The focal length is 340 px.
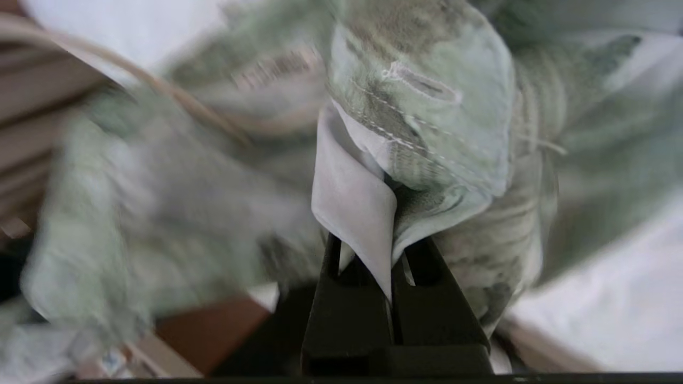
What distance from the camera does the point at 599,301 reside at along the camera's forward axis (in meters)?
0.248

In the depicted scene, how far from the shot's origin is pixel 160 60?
15.90 inches

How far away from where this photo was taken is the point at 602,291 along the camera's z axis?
242 mm
